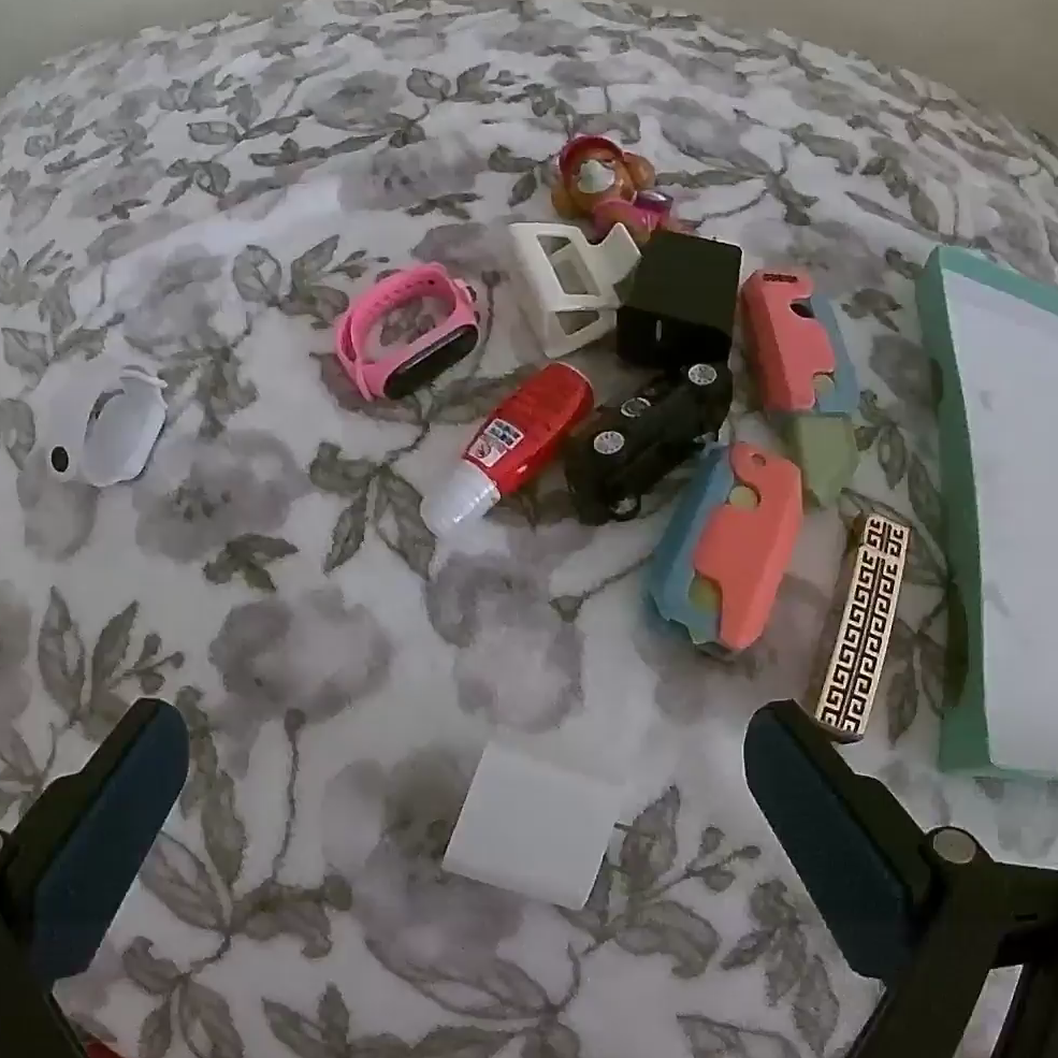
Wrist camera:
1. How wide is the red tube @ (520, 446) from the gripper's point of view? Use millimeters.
25 mm
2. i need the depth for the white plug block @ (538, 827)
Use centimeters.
16.5 cm
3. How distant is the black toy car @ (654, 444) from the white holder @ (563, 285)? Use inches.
3.0 in
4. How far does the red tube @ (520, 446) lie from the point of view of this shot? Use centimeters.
22.1 cm
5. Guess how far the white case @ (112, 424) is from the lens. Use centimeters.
25.9 cm
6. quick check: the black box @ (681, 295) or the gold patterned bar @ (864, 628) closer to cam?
the gold patterned bar
